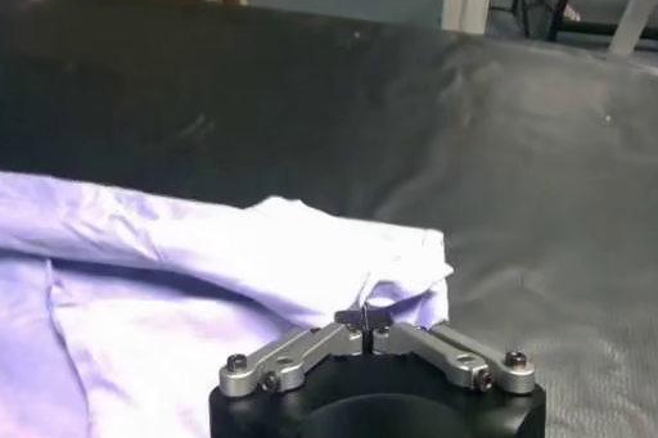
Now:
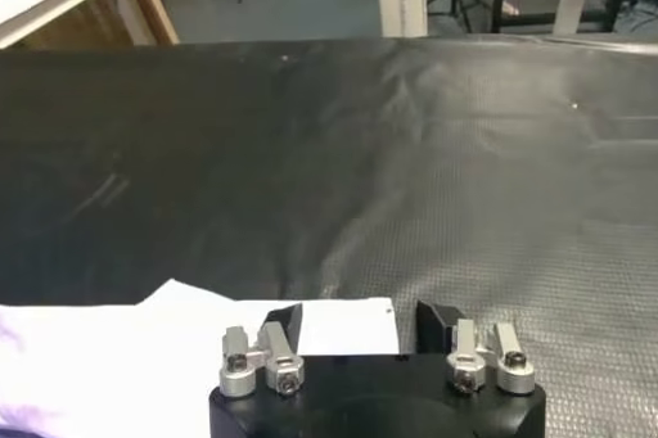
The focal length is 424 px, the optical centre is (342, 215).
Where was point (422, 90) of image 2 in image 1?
[476, 84]
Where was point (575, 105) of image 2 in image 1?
[608, 118]
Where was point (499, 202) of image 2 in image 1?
[526, 188]
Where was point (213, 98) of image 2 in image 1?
[290, 62]
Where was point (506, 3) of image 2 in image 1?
[570, 7]
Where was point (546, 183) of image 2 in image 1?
[570, 179]
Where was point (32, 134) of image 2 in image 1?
[130, 69]
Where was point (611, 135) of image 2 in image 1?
[634, 149]
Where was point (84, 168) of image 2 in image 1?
[175, 106]
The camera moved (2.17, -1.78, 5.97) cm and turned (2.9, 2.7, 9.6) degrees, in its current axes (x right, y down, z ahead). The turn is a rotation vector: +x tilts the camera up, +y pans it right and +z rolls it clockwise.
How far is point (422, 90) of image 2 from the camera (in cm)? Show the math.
Same point in image 1: (476, 84)
Lens distortion: small
With the camera's turn undone = (476, 84) rotated by (-2.9, -2.7, -9.6) degrees = (431, 90)
Shift in x = 431 − 422 = 9 px, too small to triangulate
Estimated depth ≈ 37.6 cm
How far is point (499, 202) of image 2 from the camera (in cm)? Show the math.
Same point in image 1: (526, 188)
Lens distortion: small
With the camera's turn undone = (526, 188) rotated by (-2.9, -2.7, -9.6) degrees = (497, 182)
Shift in y = 182 − 202 = -20 px
Pixels from centre = 182 − 215 = -33 px
Depth = (focal length × move down − pixels from centre × move ahead) / shift = (424 × (-1.78) − (-33) × 5.97) / (-20) = (-754.72 − (-197.01)) / (-20) = -557.71 / (-20) = 27.9 cm
